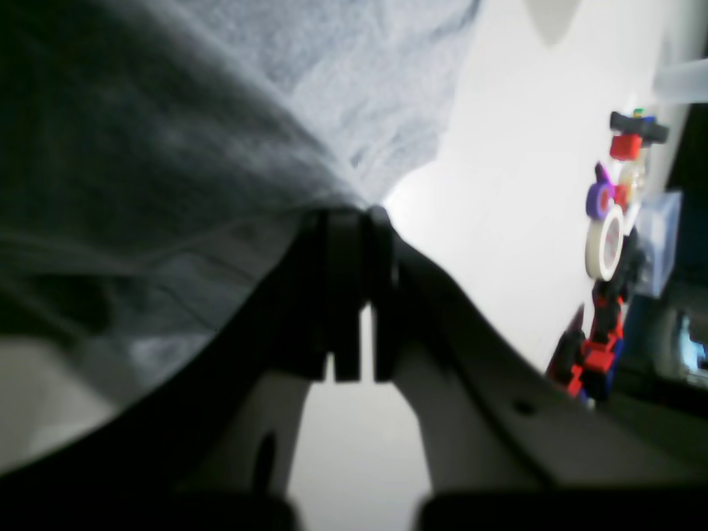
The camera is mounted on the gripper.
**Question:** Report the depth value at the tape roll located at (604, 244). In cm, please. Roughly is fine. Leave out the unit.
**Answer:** 59

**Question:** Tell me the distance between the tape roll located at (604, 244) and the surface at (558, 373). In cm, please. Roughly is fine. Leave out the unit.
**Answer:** 21

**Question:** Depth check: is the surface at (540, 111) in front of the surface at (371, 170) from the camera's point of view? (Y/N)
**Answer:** N

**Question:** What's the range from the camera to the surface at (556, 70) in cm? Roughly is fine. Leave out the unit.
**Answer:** 44

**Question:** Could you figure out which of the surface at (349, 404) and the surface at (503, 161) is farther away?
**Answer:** surface at (503, 161)

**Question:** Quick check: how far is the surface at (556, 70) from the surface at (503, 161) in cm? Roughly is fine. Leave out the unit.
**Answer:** 15

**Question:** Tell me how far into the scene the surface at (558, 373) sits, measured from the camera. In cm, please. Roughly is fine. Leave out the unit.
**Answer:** 54

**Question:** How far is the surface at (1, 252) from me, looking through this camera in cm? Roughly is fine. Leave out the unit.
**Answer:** 13

